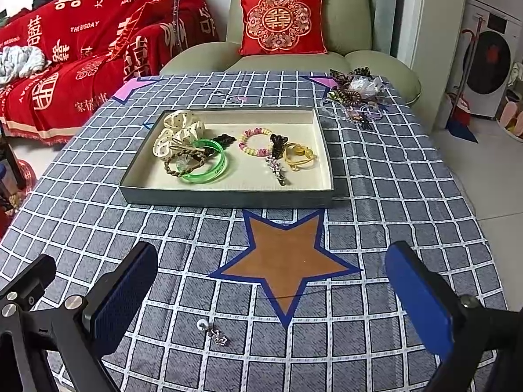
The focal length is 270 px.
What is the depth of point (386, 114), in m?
0.546
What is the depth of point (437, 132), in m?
1.505
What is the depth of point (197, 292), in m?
0.260
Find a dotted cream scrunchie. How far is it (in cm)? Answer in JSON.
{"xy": [183, 128], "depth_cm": 44.5}
